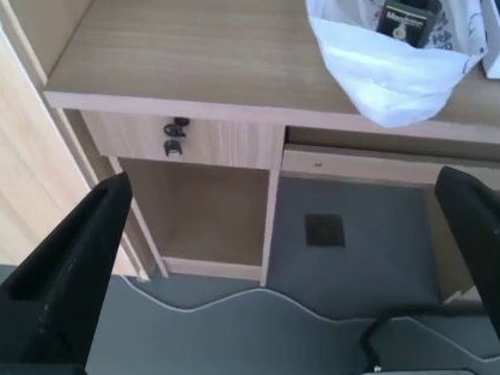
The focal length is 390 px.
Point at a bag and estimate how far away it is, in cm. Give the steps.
Pixel: (397, 79)
Endpoints: (322, 52), (485, 52)
Size in pixels = 485 − 322 = 163 px
Physical size ≈ 19.6 cm
Depth = focal length × physical size / size in pixels = 390 × 19.6 / 163 = 46.9 cm
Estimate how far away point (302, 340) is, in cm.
104.7
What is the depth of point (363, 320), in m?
1.076
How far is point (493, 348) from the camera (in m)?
1.041
